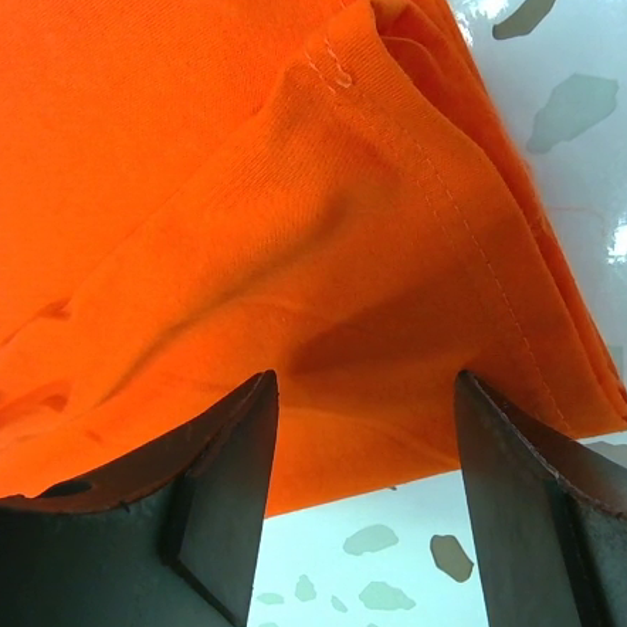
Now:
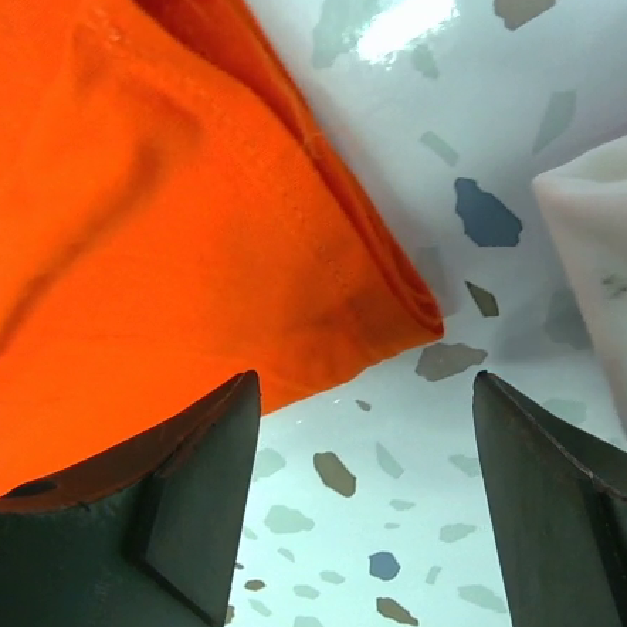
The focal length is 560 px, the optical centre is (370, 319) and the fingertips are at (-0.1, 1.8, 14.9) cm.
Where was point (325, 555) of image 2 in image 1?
out of view
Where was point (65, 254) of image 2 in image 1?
[212, 301]
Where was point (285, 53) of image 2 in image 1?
[507, 127]
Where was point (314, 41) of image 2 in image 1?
[534, 126]
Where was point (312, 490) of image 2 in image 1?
[422, 570]
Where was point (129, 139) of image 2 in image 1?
[320, 189]
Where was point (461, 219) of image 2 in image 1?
out of view
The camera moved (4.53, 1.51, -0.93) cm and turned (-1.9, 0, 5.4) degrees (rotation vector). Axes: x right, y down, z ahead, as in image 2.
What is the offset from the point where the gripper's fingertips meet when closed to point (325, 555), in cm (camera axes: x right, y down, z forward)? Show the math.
In image 1: out of view, so can't triangulate
Depth ≈ 21.2 cm
Right of the camera = (x - centre x) * depth / focal length = (325 - 370) * 21.2 / 560 = -1.7 cm
Down from the camera = (y - centre y) * depth / focal length = (555 - 319) * 21.2 / 560 = 8.9 cm
From the fingertips = (right, down, depth) - fingertips = (-1.7, 8.9, 21.2) - (-0.1, 1.8, 14.9) = (-1.6, 7.1, 6.3) cm
Is that point where the fingertips would close? no
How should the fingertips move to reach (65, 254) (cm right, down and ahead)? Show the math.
In image 1: (212, 301)
Lens distortion: small
Corrected for the turn = (212, 301) rotated by (1.9, 0, -5.4) degrees = (210, 297)
Disparity in x = 210 - 65 = 145 px
Pixels from centre = 210 - 370 = -160 px
Depth = (focal length * move right - pixels from centre * move ahead) / disparity = (560 * 4.53 - (-160) * (-0.93)) / 145 = (2536.8 - 148.8) / 145 = 2388 / 145 = 16.5 cm
Right of the camera = (x - centre x) * depth / focal length = (65 - 370) * 16.5 / 560 = -9.0 cm
Down from the camera = (y - centre y) * depth / focal length = (254 - 319) * 16.5 / 560 = -1.9 cm
From the fingertips = (right, down, depth) - fingertips = (-9.0, -1.9, 16.5) - (-0.1, 1.8, 14.9) = (-8.9, -3.7, 1.6) cm
Is that point where the fingertips would close? no
